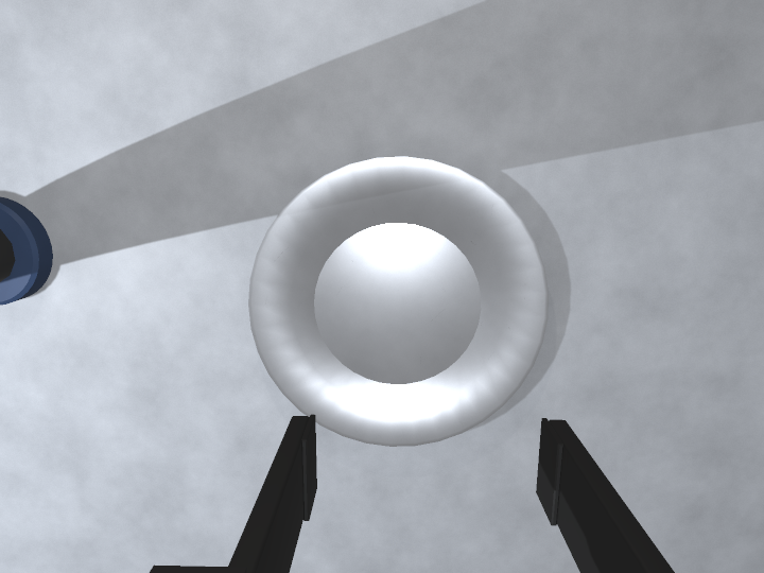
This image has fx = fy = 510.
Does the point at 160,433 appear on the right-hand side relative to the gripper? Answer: no
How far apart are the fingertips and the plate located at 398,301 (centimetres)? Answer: The fingertips are 29.0 centimetres from the plate located at 398,301.
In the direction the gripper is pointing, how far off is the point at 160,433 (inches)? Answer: It's 11.7 inches.
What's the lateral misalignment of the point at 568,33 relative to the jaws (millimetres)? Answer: My estimate is 121 millimetres right.
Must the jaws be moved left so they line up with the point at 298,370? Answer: yes
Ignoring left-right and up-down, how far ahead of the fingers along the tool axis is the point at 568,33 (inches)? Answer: The point at 568,33 is 11.3 inches ahead.
